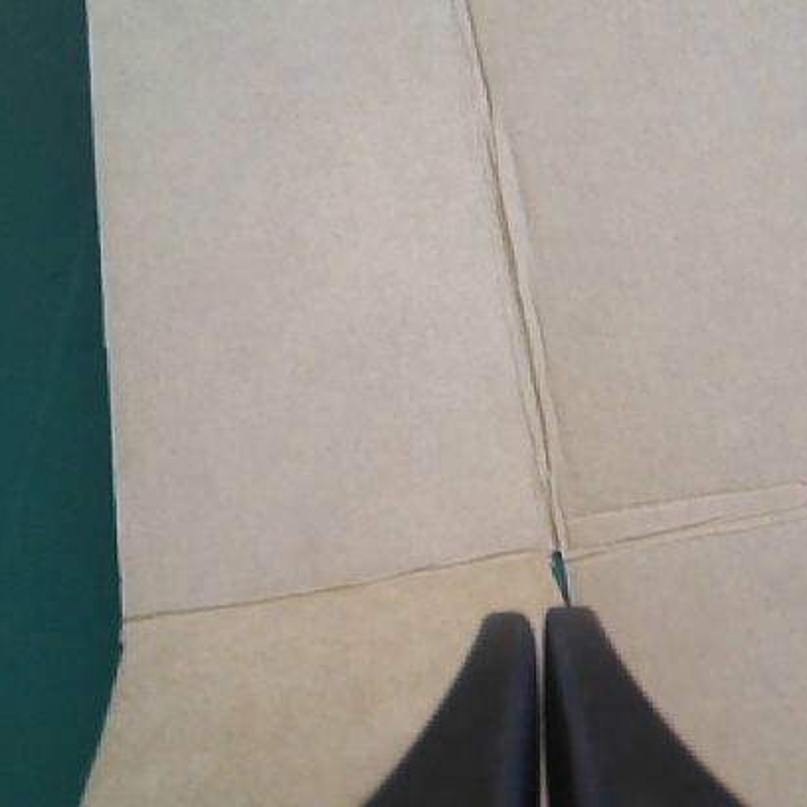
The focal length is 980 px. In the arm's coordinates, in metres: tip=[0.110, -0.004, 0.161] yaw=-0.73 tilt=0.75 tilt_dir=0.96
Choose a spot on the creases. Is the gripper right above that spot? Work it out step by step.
Creases: at (556, 544)
Spot straight below the gripper: (587, 733)
Offset right in the picture ≈ -0.005 m
Offset up in the picture ≈ 0.040 m
Picture right, in the arm's axes = (cos(yaw), sin(yaw)) = (cos(-0.73), sin(-0.73)) = (0.745, -0.667)
Picture up, in the arm's axes = (-sin(yaw), cos(yaw)) = (0.667, 0.745)
Move = offset right × picture right + offset up × picture up = -0.005 × (0.745, -0.667) + 0.040 × (0.667, 0.745) = (0.023, 0.033) m
New position = tip + move = (0.110, -0.004) + (0.023, 0.033) = (0.133, 0.029) m
Distance to move = √(0.023² + 0.033²) = 0.040 m
Lined up (within 0.02 m)? 0.040 ≥ 0.02, so no
